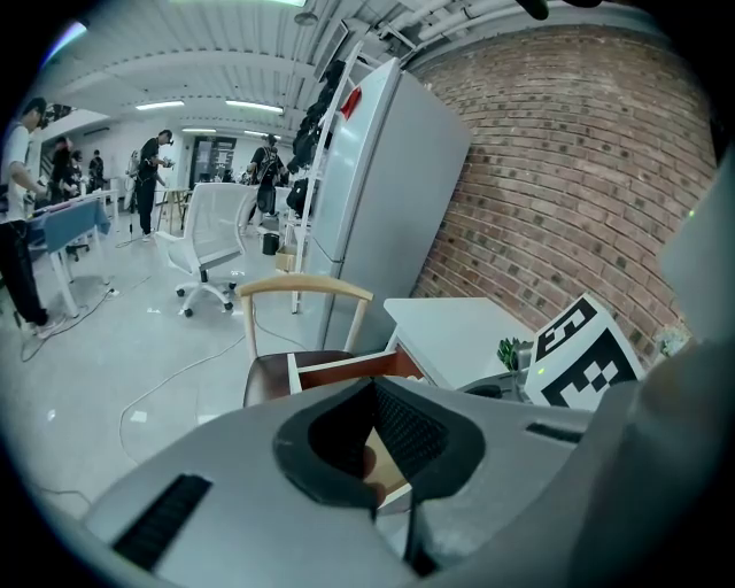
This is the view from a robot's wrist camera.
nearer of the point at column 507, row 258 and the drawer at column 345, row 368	The drawer at column 345, row 368
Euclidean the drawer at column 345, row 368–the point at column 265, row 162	328.0 cm
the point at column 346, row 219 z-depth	62.6 cm
